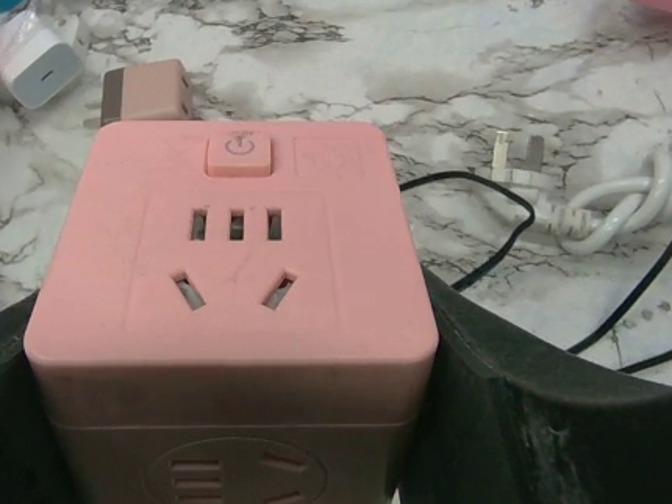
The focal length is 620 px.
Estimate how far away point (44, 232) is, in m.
0.340
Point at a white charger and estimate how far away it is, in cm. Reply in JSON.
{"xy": [33, 61], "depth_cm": 33.8}
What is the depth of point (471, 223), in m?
0.283
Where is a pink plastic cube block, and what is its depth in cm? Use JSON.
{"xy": [232, 337], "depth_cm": 8.5}
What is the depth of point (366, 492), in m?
0.105
